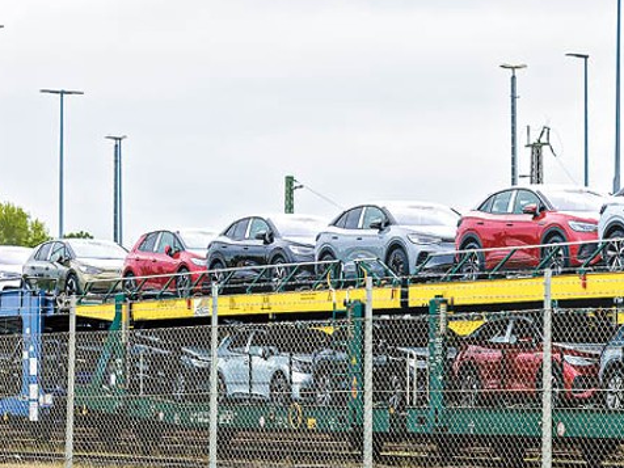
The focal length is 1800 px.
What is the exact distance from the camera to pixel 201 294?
1187 inches

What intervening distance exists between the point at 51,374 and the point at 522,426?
728 centimetres

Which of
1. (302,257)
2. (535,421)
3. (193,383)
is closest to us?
(535,421)

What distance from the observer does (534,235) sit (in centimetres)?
2604

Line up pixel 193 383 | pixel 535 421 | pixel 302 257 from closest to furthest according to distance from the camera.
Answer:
pixel 535 421 < pixel 193 383 < pixel 302 257

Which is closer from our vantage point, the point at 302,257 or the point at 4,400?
the point at 4,400

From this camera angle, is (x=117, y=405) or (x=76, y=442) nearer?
(x=117, y=405)

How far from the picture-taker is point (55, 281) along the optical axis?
36531 millimetres

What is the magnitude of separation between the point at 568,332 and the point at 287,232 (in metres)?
11.3

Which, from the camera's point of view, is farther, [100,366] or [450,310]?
[450,310]

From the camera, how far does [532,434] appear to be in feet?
53.2

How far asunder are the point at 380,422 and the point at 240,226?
1308 centimetres

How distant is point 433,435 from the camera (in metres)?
17.1

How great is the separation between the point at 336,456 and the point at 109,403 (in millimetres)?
2655

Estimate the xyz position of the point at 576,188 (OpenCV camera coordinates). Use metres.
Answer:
(3.98, -0.69, 27.16)

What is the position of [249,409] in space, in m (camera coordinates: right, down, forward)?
(-0.63, 1.77, 18.24)

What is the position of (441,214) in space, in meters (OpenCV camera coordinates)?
(2.14, -0.33, 29.88)

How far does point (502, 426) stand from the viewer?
1605 cm

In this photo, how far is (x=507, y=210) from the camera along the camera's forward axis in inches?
1054

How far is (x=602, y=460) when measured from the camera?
1895 centimetres

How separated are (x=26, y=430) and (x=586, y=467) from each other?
9.25 meters

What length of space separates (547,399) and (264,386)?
330 inches

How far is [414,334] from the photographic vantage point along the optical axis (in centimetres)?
2158
